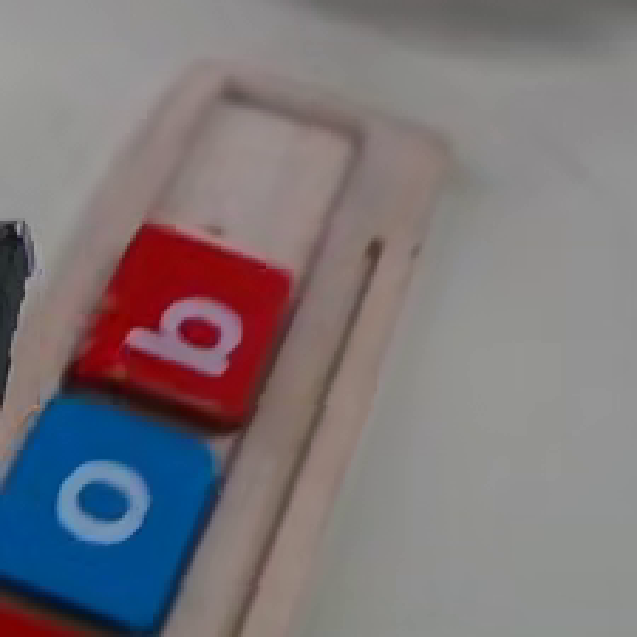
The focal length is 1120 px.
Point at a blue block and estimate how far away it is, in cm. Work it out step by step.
Location: (106, 496)
Opposite edges: (62, 603), (138, 417)
Span in pixels = sqrt((138 - 62)**2 + (603 - 417)**2) = 201 px
Physical span ~ 3.2 cm
Distance = focal length * physical span / span in pixels = 1120 * 3.2 / 201 = 17.8 cm
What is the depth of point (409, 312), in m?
0.218
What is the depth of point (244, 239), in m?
0.220
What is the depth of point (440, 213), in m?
0.233
